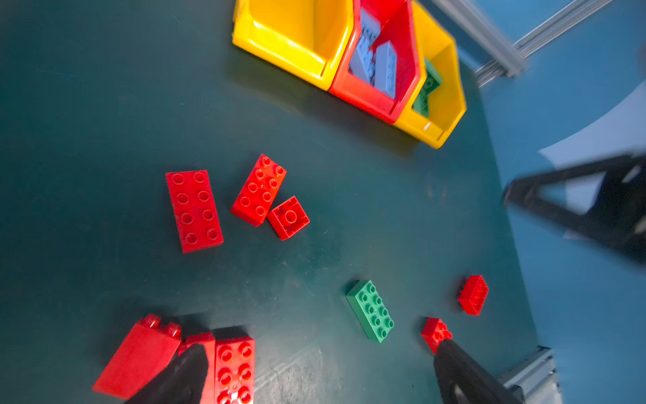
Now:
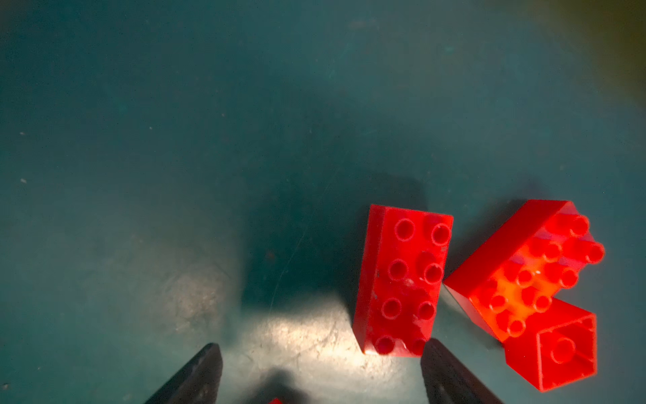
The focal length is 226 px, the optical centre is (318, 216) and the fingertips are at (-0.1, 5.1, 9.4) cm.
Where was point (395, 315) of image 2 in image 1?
[191, 221]
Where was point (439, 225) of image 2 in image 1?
[196, 173]
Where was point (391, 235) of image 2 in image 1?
[172, 183]
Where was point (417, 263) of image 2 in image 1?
[193, 194]
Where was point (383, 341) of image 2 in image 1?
[190, 236]
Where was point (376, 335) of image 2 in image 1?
[183, 234]
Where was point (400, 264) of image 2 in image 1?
[182, 195]
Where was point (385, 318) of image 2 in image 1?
[186, 224]
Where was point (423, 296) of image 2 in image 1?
[203, 208]
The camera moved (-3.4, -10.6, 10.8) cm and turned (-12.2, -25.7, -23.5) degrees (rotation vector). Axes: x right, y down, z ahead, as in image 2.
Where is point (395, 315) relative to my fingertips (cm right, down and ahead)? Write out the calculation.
Same point in image 1: (191, 221)
Lens distortion: small
Corrected for the turn = (191, 221) rotated by (12.2, 25.7, 23.5) degrees = (316, 148)
Parallax in y = 148 − 315 = -167 px
Pixels from centre = 148 − 216 = -68 px
Depth = (focal length × move down − pixels from centre × move ahead) ÷ parallax = (226 × (-10.6) − (-68) × 10.8) ÷ (-167) = (-2395.6 − (-734.4)) ÷ (-167) = -1661.2 ÷ (-167) = 9.9 cm
Right of the camera ≈ 3.4 cm
Down from the camera ≈ 4.1 cm
Offset = (right, down, depth) − fingertips = (3.4, 4.1, 9.9) − (-0.1, 5.1, 9.4) = (3.5, -1.0, 0.5) cm
Would the fingertips close on that exact spot? maybe
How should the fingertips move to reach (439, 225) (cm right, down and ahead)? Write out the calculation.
Same point in image 1: (196, 173)
Lens distortion: small
Corrected for the turn = (196, 173) rotated by (12.2, 25.7, 23.5) degrees = (336, 104)
Parallax in y = 104 − 225 = -121 px
Pixels from centre = 104 − 216 = -112 px
Depth = (focal length × move down − pixels from centre × move ahead) ÷ parallax = (226 × (-10.6) − (-112) × 10.8) ÷ (-121) = (-2395.6 − (-1209.6)) ÷ (-121) = -1186 ÷ (-121) = 9.8 cm
Right of the camera = (x − centre x) × depth ÷ focal length = (439 − 318) × 9.8 ÷ 226 = 5.2 cm
Down from the camera = (y − centre y) × depth ÷ focal length = (225 − 216) × 9.8 ÷ 226 = 0.4 cm
Offset = (right, down, depth) − fingertips = (5.2, 0.4, 9.8) − (-0.1, 5.1, 9.4) = (5.3, -4.7, 0.4) cm
Would the fingertips close on that exact spot? no
